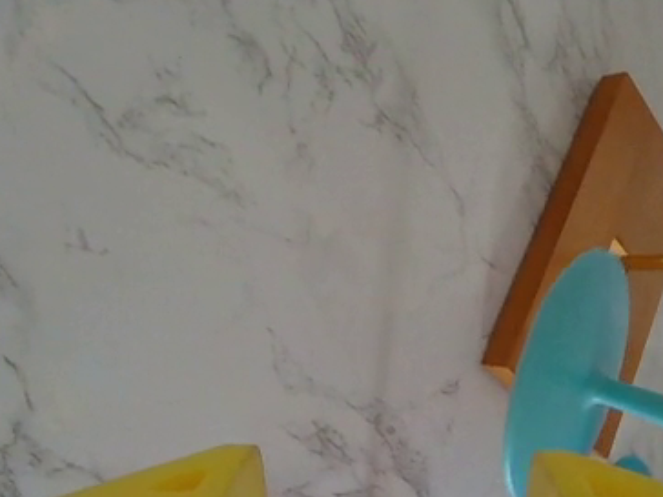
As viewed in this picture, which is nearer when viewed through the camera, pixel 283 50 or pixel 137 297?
pixel 137 297

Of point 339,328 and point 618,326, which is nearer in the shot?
point 618,326

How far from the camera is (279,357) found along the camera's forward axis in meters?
0.30

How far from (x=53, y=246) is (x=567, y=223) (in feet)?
0.89

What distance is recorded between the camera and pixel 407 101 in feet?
1.14

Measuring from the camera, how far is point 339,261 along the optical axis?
0.32 metres

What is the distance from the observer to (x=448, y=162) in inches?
14.34

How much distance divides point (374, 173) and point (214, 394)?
0.407 feet

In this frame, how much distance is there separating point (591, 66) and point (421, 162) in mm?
172

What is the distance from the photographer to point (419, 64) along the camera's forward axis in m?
0.35

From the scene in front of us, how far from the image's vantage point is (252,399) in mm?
292

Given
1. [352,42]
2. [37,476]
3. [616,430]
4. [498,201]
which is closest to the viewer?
[37,476]

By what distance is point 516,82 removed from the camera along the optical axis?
39.9cm

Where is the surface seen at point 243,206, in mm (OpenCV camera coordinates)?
(-35, -17, 291)

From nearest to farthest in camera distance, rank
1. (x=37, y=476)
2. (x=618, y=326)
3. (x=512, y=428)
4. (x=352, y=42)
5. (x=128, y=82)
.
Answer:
1. (x=512, y=428)
2. (x=618, y=326)
3. (x=37, y=476)
4. (x=128, y=82)
5. (x=352, y=42)

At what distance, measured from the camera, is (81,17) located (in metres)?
0.25

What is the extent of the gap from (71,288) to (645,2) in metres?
0.44

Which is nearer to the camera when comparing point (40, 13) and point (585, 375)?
point (585, 375)

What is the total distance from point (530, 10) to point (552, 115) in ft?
0.20

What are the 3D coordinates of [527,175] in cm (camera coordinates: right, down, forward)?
(11.3, -4.2, 40.5)

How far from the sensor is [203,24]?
0.28 meters

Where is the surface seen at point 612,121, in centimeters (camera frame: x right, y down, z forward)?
(17.3, -7.8, 42.5)

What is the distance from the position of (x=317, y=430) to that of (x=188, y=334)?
7.7 cm
